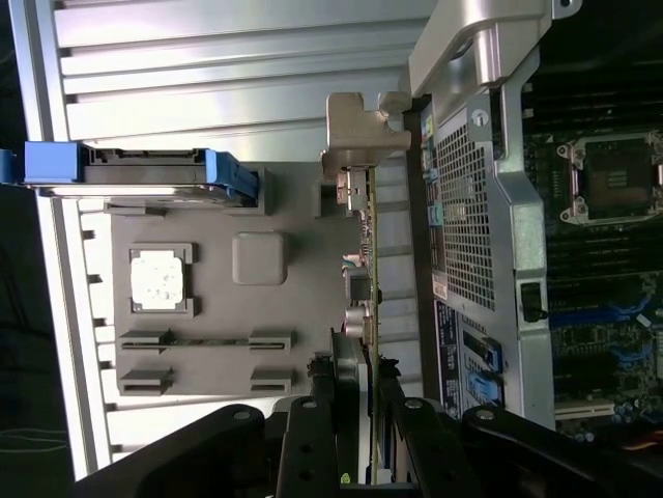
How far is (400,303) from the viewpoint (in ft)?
1.21

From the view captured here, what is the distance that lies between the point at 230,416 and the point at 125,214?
0.27 metres

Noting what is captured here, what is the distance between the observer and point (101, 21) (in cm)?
35.2

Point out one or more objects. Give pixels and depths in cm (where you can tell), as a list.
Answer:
- gpu (367, 260)
- case wall (467, 208): 25.6 cm

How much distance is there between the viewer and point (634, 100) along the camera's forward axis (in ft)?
1.12

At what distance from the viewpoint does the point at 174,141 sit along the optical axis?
0.36m

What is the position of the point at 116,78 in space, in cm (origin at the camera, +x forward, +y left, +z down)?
(35.6, 18.8, -15.5)

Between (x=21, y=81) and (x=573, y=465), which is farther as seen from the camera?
(x=21, y=81)

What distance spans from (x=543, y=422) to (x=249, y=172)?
0.23 m

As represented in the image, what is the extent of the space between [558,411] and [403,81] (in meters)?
0.31

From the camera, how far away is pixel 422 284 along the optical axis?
353 millimetres

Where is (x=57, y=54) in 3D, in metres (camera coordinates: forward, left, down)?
(0.353, 0.239, -0.175)

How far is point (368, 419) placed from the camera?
0.13 meters

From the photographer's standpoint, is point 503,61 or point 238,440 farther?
point 503,61

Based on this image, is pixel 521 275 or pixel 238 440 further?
pixel 521 275

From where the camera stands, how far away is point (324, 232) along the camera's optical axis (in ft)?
1.18

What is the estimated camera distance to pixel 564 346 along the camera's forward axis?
1.170 ft

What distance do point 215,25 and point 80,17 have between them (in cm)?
11.9
